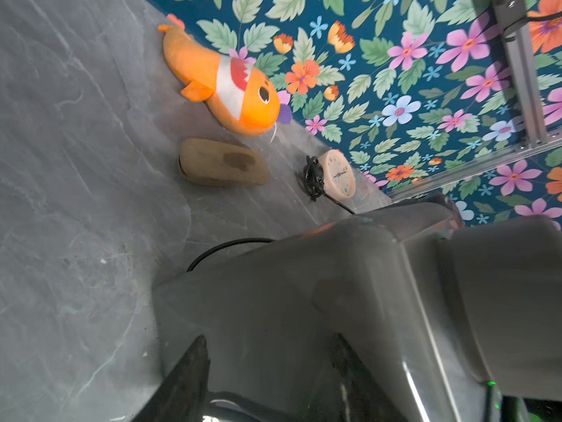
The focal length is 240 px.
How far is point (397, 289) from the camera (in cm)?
8.4
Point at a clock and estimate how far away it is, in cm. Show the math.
Pixel: (337, 170)
Endpoints: (332, 149), (342, 199)
Size in the image = √((342 - 332)² + (199 - 149)²) = 51 px
Real size ≈ 13.0 cm
Depth = focal length × real size / size in the image = 240 × 13.0 / 51 = 61.2 cm
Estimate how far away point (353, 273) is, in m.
0.089
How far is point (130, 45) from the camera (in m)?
0.351
